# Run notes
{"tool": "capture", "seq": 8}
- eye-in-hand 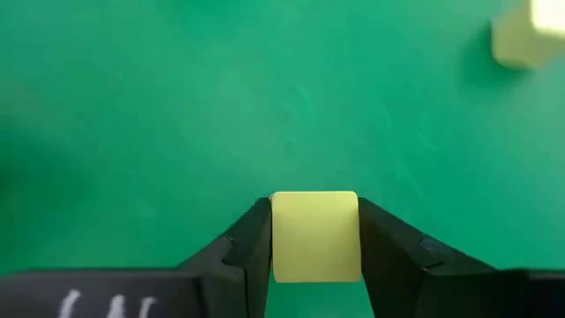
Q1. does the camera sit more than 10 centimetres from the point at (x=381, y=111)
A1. Yes.

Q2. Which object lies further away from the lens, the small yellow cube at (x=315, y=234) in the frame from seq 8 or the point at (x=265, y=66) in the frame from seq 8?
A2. The point at (x=265, y=66) in the frame from seq 8.

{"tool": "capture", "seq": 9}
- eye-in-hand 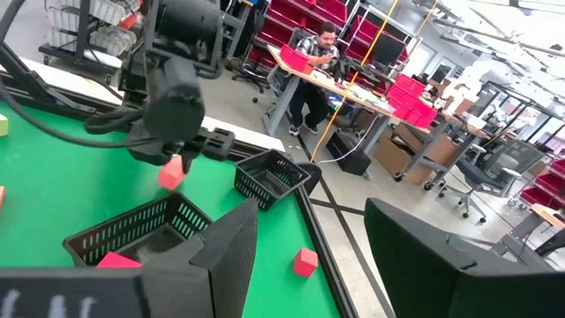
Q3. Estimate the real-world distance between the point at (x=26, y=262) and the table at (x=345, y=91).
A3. Approx. 258.8 centimetres.

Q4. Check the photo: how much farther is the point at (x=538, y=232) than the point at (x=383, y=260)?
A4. Approx. 228.4 centimetres.

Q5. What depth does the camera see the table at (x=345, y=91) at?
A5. Approx. 263.1 centimetres.

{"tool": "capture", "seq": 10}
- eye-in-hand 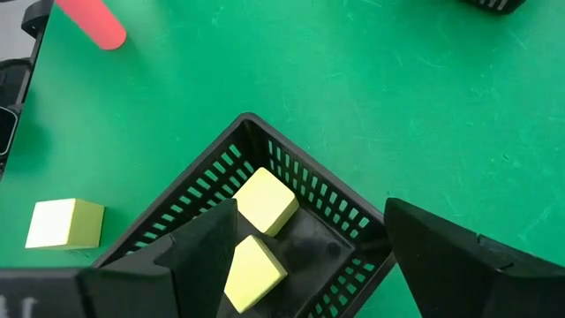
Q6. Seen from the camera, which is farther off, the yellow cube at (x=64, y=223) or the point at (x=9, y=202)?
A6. The point at (x=9, y=202).

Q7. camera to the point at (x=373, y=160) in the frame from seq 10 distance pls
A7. Approx. 20.0 centimetres.

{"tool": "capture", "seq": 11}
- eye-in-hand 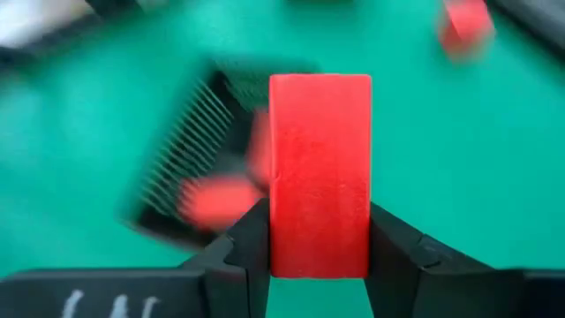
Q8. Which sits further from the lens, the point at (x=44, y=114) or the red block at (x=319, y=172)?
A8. The point at (x=44, y=114).

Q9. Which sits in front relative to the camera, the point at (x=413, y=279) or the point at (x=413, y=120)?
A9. The point at (x=413, y=279).

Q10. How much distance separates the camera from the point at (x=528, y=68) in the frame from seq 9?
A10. Approx. 458.9 centimetres.

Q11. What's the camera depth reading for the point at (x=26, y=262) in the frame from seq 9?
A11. Approx. 30.0 centimetres.

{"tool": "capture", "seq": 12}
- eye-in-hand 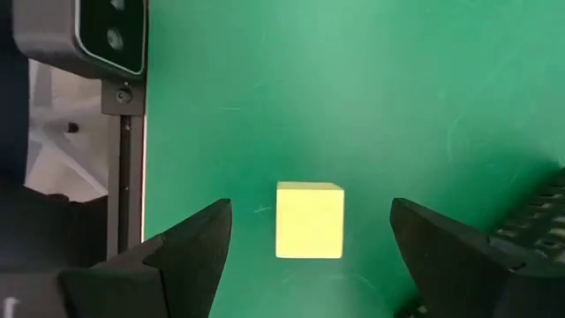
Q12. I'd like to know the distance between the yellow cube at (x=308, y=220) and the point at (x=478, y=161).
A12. Approx. 10.4 centimetres.

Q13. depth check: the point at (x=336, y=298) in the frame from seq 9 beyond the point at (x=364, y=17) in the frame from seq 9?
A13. No.

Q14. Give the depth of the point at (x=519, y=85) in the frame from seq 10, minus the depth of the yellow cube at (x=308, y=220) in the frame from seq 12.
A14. 7.3 centimetres.

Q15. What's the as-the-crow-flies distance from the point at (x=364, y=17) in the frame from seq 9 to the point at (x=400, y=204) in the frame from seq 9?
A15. Approx. 307.4 centimetres.

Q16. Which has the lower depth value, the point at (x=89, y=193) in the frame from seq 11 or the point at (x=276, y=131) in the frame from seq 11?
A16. The point at (x=276, y=131) in the frame from seq 11.

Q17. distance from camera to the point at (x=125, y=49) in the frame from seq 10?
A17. Approx. 28.1 centimetres.

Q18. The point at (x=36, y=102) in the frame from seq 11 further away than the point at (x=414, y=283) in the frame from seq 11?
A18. Yes.

